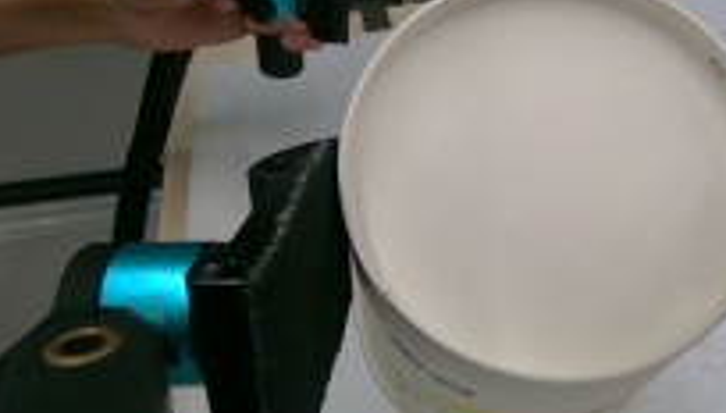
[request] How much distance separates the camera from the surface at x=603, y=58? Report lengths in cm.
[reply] About 10.7 cm.
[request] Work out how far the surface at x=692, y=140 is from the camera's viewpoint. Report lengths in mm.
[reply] About 100 mm.
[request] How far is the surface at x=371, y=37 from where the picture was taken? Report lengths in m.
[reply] About 0.539 m.
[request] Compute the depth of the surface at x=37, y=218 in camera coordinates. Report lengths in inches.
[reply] About 54.8 in.
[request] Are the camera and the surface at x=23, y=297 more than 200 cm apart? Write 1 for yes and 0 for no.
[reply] 0
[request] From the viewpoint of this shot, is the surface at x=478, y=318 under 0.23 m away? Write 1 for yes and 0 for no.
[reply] 1
